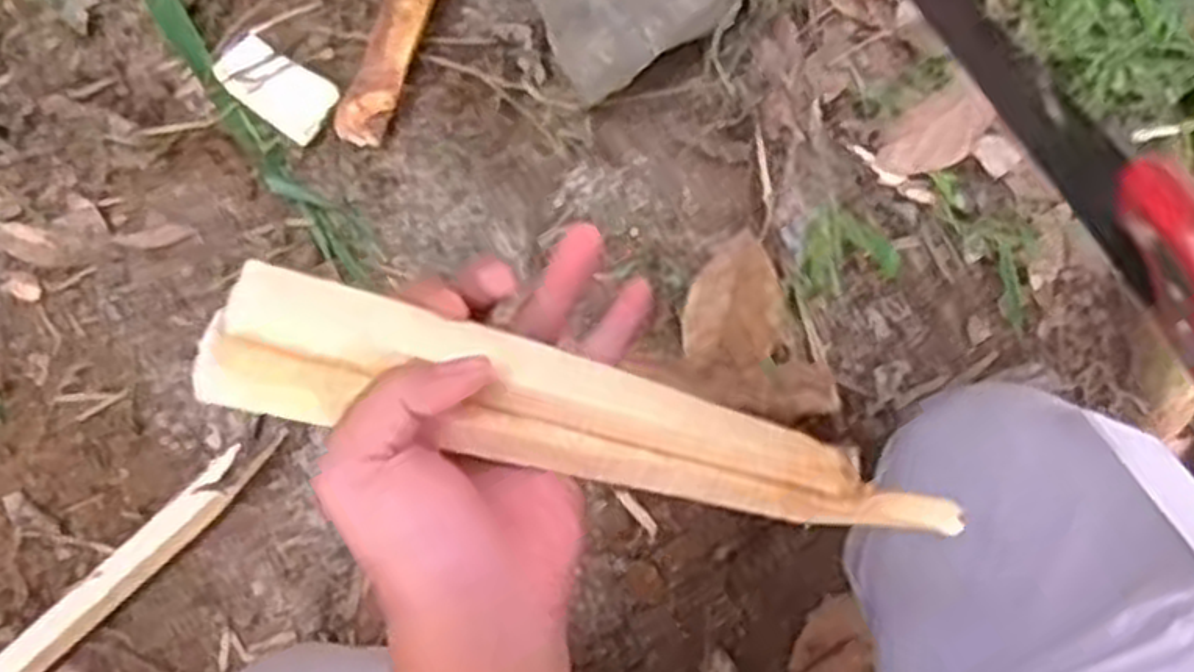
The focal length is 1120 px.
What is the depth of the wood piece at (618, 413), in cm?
43.5
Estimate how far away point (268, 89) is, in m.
0.684
